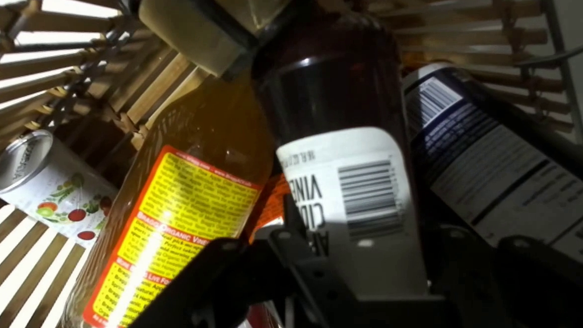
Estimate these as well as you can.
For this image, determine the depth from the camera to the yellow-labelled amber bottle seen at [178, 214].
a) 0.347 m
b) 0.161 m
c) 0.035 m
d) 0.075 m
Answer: b)
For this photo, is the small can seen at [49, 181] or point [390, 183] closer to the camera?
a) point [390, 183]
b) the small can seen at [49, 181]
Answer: a)
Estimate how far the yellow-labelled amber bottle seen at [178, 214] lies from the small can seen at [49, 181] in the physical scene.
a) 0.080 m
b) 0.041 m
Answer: a)
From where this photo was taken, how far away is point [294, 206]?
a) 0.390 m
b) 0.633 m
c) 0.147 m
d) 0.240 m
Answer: c)
